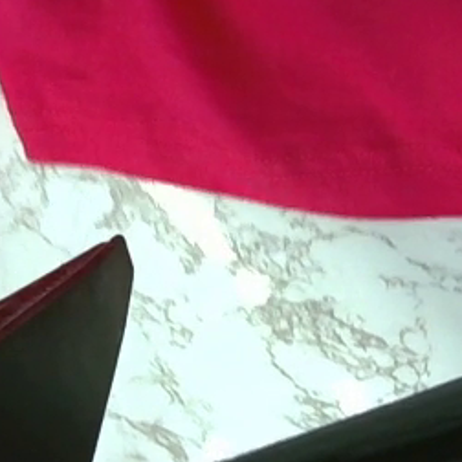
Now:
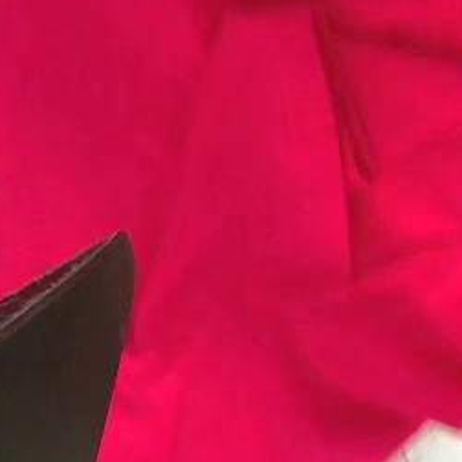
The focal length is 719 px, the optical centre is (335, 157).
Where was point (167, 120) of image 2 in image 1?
out of view
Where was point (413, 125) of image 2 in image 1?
out of view
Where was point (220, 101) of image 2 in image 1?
out of view
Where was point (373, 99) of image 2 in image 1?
out of view
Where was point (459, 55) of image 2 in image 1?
out of view
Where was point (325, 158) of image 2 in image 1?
out of view
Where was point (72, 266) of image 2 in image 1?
on the gripper
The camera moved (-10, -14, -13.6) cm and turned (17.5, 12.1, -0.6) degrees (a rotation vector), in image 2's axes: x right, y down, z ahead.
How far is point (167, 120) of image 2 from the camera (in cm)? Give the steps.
In image 1: out of view, so can't triangulate
Estimated depth ~ 29.0 cm
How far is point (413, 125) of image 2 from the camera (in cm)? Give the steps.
In image 1: out of view, so can't triangulate
Estimated depth ~ 28.7 cm
